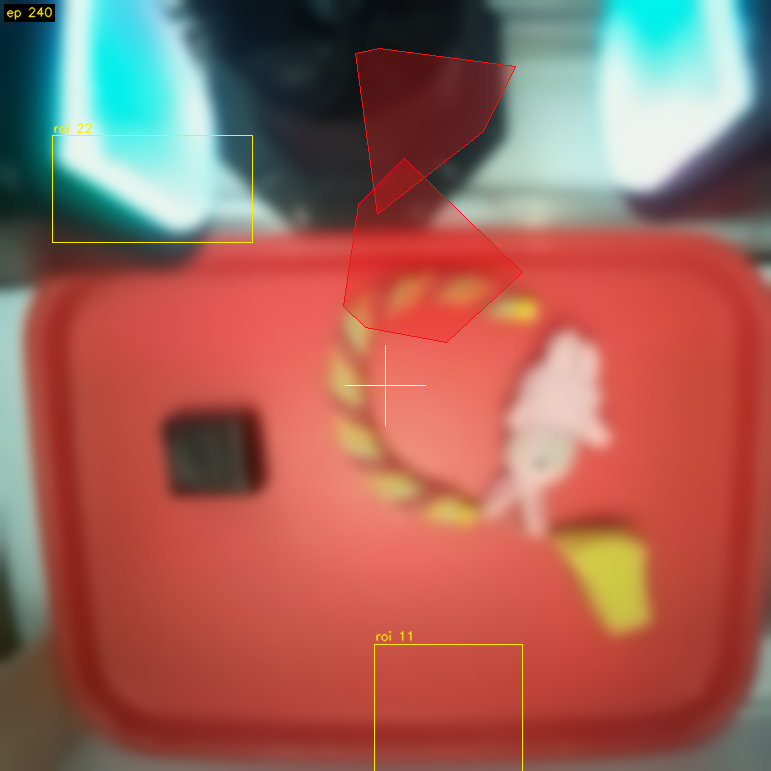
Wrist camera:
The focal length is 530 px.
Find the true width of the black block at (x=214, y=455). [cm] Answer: 4.9 cm.
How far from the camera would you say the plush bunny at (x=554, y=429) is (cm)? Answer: 25.9 cm.
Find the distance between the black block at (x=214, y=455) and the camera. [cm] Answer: 27.2 cm.
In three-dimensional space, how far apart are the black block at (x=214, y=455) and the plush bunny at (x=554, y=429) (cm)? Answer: 17.3 cm.
